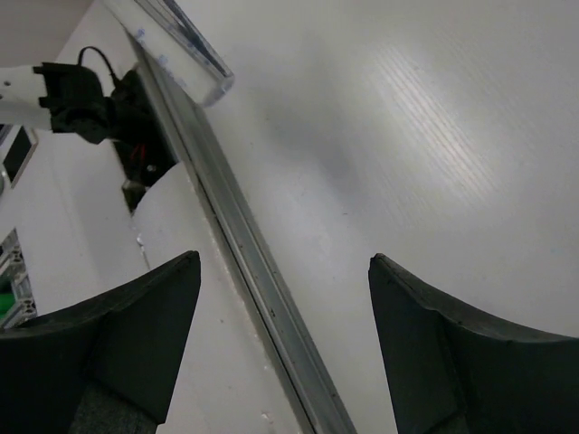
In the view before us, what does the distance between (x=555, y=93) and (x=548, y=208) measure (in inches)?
3.91

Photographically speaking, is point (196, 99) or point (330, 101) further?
point (330, 101)

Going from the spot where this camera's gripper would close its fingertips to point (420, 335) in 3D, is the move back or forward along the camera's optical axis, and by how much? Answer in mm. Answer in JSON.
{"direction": "back", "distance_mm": 60}

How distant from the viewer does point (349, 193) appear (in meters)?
0.394

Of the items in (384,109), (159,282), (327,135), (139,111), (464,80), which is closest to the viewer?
(159,282)

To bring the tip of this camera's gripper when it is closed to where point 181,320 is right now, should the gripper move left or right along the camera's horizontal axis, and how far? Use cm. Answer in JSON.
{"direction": "left", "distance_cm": 3.6}

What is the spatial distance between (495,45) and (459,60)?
3.2 centimetres

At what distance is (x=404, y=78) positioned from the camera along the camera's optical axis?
1.207 feet

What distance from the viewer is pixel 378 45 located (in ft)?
1.259

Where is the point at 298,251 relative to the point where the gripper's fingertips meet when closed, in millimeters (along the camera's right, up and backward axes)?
(6, -25, -275)

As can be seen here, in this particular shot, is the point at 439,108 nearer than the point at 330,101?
Yes

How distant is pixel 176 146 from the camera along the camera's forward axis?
53.1cm

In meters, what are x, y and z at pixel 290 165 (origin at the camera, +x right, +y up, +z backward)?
(-0.008, 0.059, -0.434)

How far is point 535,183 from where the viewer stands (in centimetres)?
30.7

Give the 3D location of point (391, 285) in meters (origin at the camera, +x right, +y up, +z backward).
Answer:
(0.031, -0.023, -0.116)

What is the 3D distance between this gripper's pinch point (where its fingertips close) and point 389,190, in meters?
0.249

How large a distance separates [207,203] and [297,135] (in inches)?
6.58

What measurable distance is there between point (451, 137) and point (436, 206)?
0.224 feet

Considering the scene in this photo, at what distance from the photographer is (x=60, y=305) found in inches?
26.95

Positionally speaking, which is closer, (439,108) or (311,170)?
(439,108)

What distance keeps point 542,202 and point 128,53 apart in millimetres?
640

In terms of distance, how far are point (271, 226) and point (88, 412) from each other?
0.373 metres

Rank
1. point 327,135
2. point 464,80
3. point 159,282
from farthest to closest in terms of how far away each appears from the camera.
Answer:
point 327,135 > point 464,80 > point 159,282

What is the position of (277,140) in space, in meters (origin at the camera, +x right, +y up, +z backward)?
(-0.025, 0.092, -0.445)

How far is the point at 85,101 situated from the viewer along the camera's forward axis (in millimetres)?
451

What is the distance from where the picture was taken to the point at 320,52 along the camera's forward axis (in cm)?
41.9

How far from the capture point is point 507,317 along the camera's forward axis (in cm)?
31.4
